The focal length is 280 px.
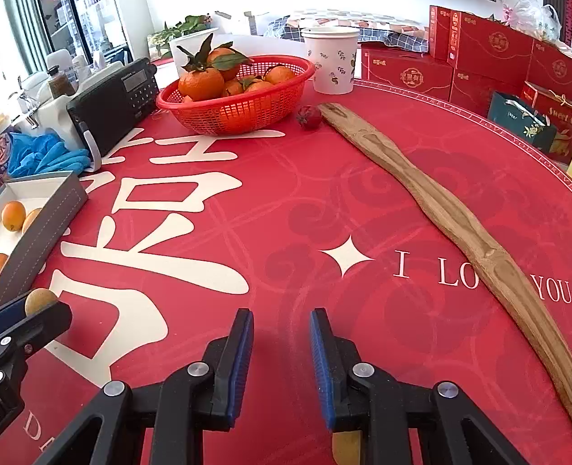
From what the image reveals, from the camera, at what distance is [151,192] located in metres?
0.219

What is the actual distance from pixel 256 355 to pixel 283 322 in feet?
0.071

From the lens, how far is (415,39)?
3.497ft

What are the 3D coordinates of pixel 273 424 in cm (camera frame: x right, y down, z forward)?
(-0.5, 8.2, 9.9)

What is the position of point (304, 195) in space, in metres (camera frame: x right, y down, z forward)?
(0.013, -0.025, 0.192)

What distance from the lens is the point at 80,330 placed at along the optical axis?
0.135 m

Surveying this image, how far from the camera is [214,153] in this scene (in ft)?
0.808

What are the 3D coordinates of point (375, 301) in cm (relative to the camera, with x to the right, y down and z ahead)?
(4.6, 3.5, 13.4)

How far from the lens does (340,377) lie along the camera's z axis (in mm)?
72

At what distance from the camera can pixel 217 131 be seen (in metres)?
0.254

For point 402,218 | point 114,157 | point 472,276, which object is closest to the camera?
point 472,276

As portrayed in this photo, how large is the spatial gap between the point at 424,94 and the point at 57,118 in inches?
18.87

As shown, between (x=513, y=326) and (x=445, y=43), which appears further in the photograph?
(x=445, y=43)

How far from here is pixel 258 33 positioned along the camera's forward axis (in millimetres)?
1438

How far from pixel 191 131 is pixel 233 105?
0.090 m

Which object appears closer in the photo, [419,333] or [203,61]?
[419,333]

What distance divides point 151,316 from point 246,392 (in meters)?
0.070

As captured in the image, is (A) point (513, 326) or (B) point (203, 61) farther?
(B) point (203, 61)

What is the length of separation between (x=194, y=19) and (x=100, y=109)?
1.736 metres

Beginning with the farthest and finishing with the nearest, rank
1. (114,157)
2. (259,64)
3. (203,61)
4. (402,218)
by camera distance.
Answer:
(259,64) → (114,157) → (203,61) → (402,218)

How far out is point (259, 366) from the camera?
11.8 centimetres

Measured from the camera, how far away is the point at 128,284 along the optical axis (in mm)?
157

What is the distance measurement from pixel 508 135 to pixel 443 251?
0.240m
